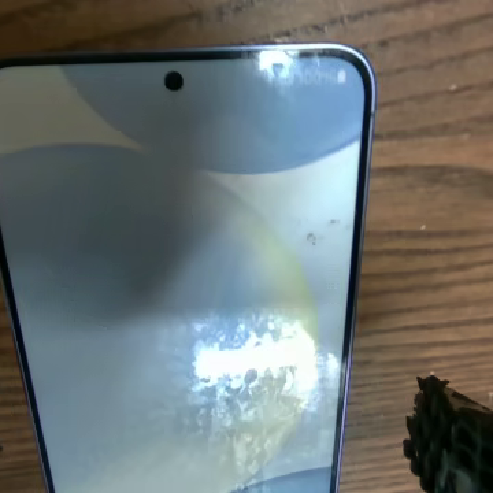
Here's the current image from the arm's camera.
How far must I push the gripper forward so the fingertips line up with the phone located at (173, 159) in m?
0.018
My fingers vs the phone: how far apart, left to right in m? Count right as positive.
-0.006
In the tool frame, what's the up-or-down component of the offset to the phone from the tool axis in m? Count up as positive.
0.049
